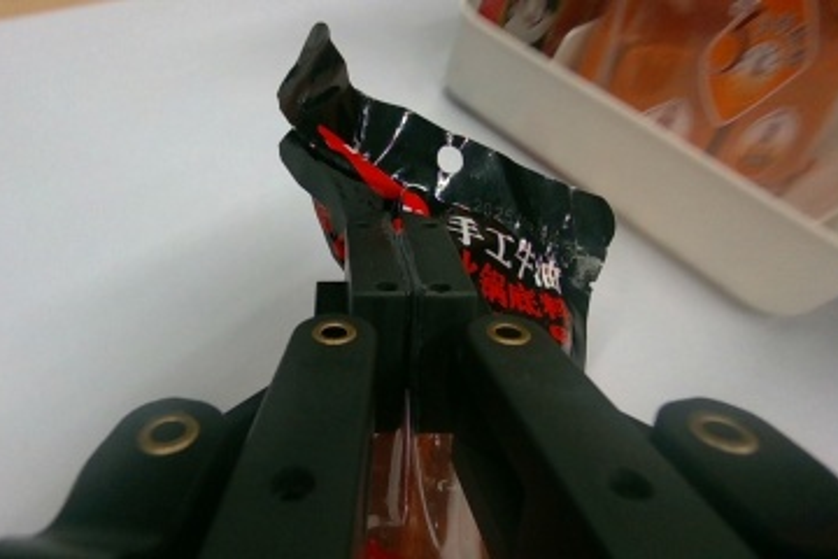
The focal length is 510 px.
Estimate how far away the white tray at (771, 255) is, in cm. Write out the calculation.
Real size: about 20.3 cm
Edge pixels: (453, 56), (836, 295)
Size in pixels = sqrt((836 - 453)^2 + (295 - 56)^2) = 451 px
Depth = focal length * real size / size in pixels = 510 * 20.3 / 451 = 23.0 cm
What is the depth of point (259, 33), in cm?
29.3
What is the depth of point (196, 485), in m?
0.05
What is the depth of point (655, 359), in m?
0.21
